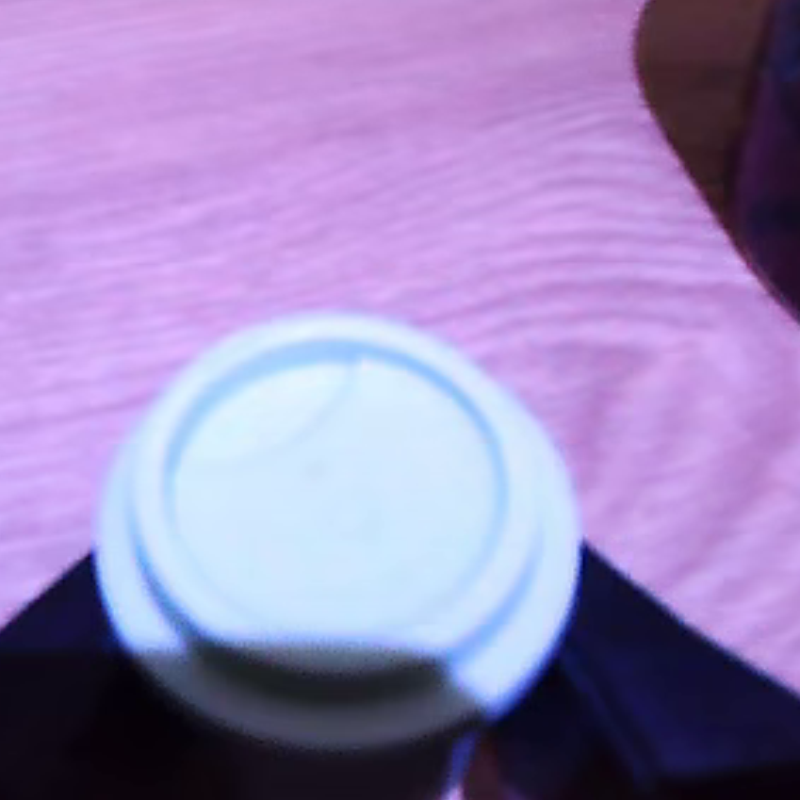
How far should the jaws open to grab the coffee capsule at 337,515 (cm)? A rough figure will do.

3 cm

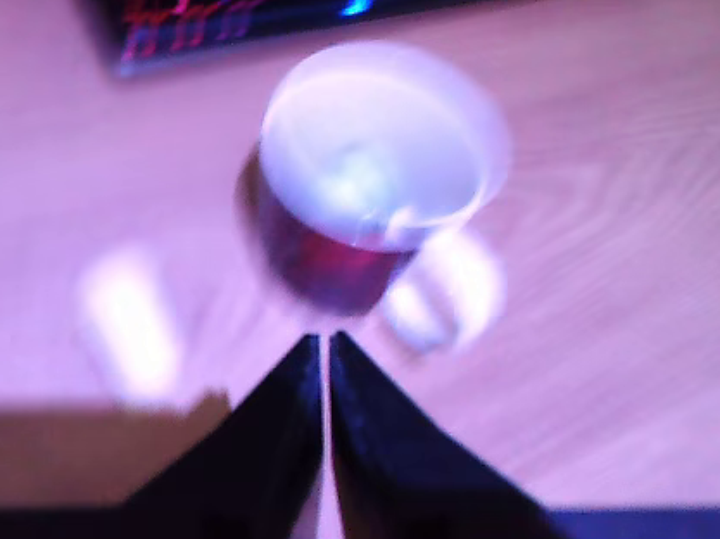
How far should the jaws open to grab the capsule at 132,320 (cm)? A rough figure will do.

3 cm

